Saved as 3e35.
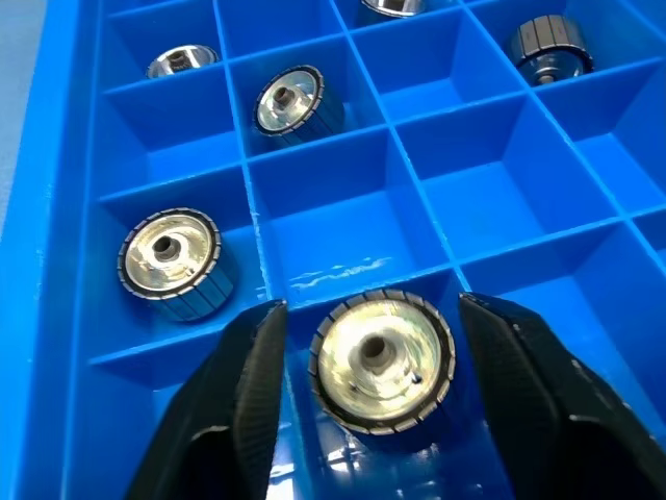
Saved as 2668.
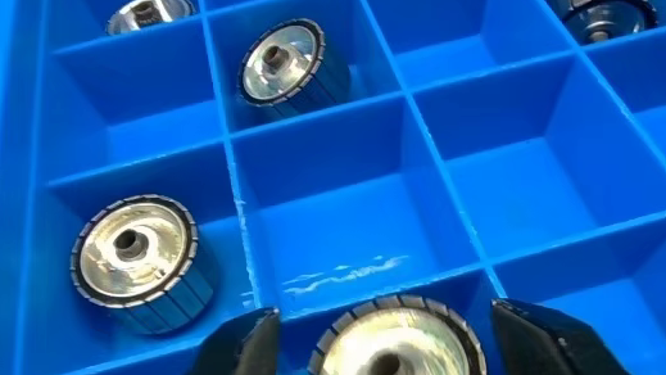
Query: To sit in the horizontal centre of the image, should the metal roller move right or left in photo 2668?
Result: right
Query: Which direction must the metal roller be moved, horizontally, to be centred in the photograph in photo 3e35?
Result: right
